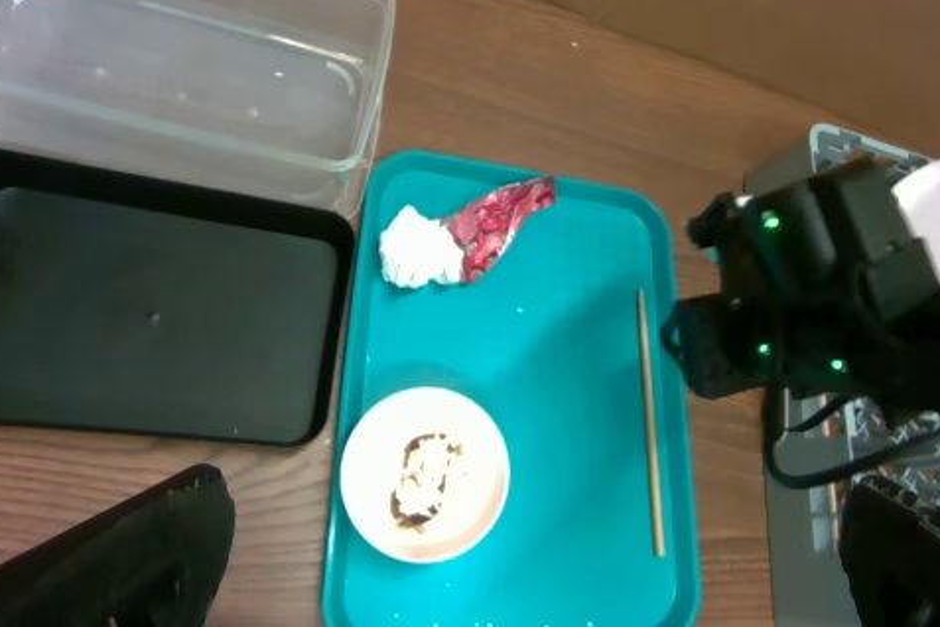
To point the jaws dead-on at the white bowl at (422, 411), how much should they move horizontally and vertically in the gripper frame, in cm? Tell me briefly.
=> Shift 8.8cm to the left and 23.2cm down.
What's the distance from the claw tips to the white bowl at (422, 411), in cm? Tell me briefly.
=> The white bowl at (422, 411) sits 40.3cm from the gripper's fingertips.
